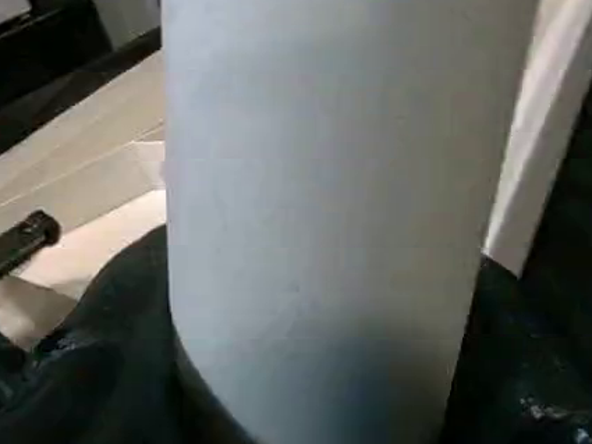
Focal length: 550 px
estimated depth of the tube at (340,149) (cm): 5.0
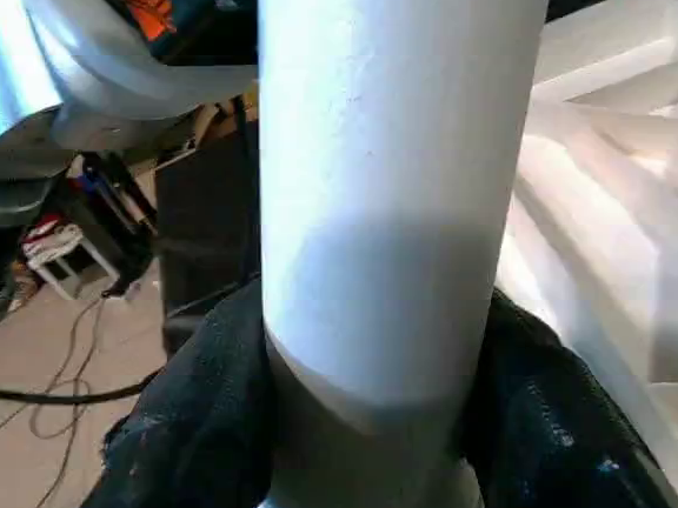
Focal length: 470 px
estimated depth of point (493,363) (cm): 8.1
